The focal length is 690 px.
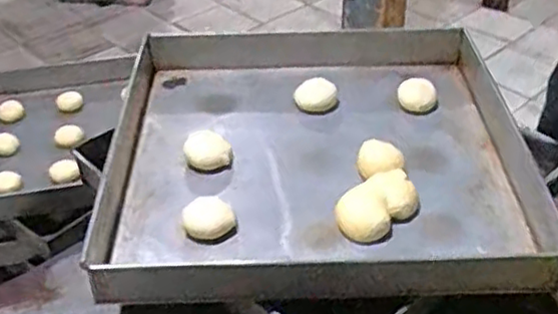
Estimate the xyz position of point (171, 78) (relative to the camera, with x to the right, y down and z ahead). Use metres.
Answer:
(-0.149, -0.109, 0.959)

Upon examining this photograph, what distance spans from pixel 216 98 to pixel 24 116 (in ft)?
2.27

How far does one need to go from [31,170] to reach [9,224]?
185 millimetres

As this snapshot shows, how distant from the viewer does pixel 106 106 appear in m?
1.55

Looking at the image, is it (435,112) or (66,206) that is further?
(66,206)

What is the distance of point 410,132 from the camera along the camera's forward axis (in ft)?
2.93

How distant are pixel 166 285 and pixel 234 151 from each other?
24.7 cm

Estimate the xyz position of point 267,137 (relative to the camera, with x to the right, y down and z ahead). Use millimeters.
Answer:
(-14, -25, 889)

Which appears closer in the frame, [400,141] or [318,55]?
[400,141]

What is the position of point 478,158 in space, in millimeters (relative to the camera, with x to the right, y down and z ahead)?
(243, 1, 835)

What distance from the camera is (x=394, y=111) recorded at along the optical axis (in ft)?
3.02

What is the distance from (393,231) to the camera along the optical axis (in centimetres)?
73.8

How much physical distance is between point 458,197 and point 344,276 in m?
0.20

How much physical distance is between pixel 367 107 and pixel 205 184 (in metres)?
0.26

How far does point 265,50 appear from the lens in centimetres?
99.6

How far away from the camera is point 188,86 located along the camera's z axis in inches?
37.90

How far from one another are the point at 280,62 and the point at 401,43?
185 mm

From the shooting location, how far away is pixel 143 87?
0.94 m

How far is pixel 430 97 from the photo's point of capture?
92.7 cm

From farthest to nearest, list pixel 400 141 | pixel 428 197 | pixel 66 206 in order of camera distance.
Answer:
1. pixel 66 206
2. pixel 400 141
3. pixel 428 197

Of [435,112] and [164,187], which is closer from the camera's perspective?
[164,187]

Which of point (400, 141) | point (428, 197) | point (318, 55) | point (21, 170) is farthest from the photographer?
point (21, 170)

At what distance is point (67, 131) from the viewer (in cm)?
137.5
